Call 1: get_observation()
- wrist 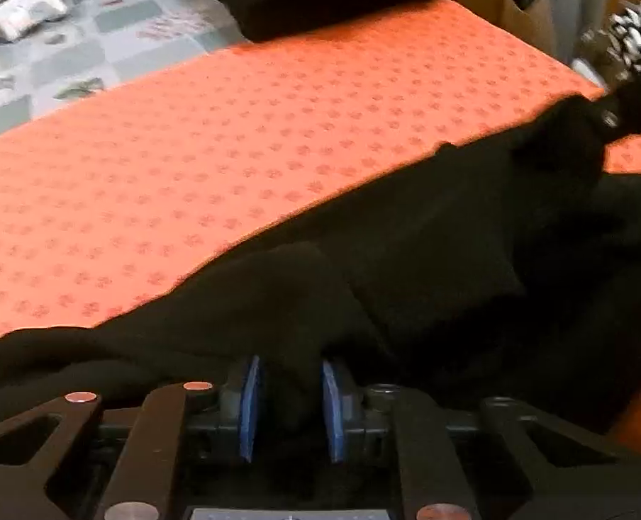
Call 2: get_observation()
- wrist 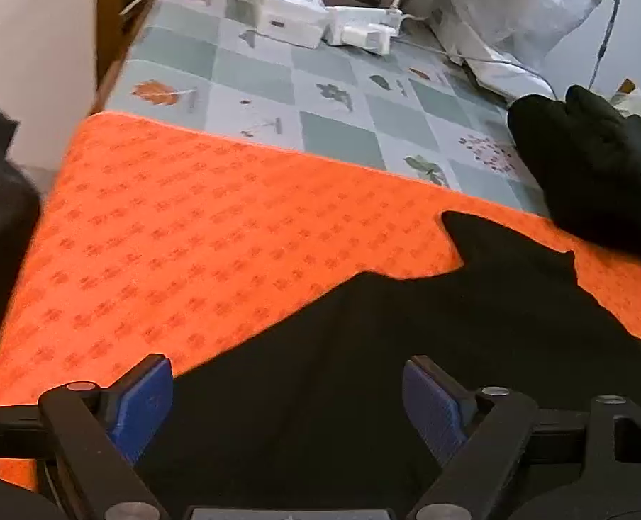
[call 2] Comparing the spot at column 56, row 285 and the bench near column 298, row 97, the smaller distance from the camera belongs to the spot at column 56, row 285.
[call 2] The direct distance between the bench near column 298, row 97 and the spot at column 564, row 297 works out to three hundred seventy millimetres.
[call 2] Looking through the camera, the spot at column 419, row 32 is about one thousand seventeen millimetres away.
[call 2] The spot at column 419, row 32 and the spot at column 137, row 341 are nine hundred forty millimetres apart.
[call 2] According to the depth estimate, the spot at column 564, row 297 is four hundred ninety-three millimetres from the camera.
